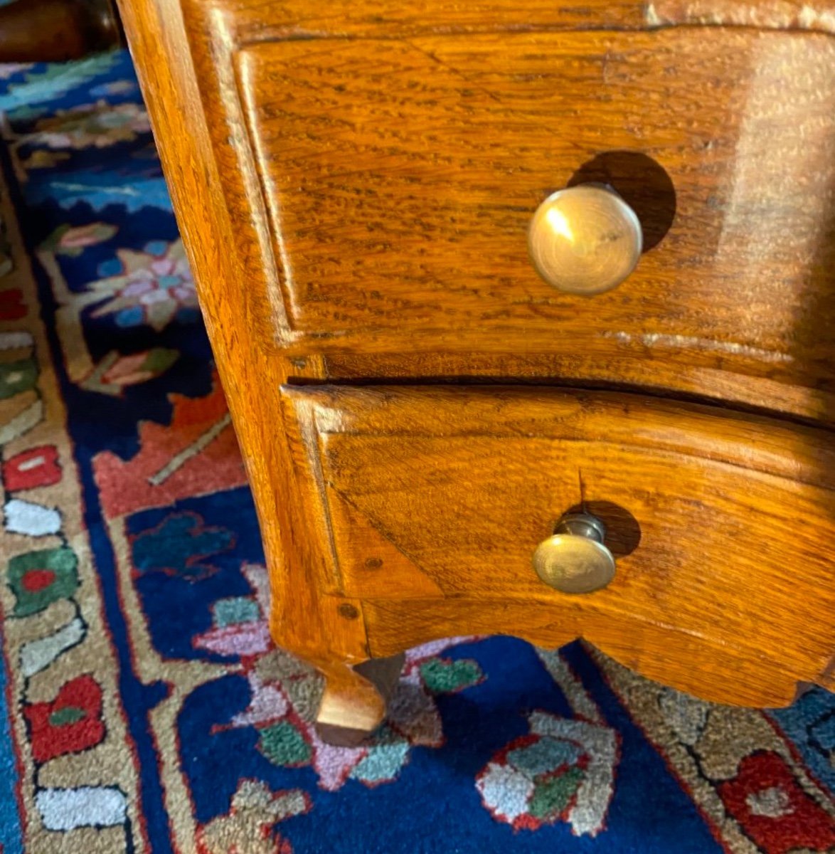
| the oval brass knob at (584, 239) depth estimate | 36 cm |
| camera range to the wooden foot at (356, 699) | 60 cm |
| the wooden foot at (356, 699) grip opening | 4 cm |
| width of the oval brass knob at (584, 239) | 3 cm |
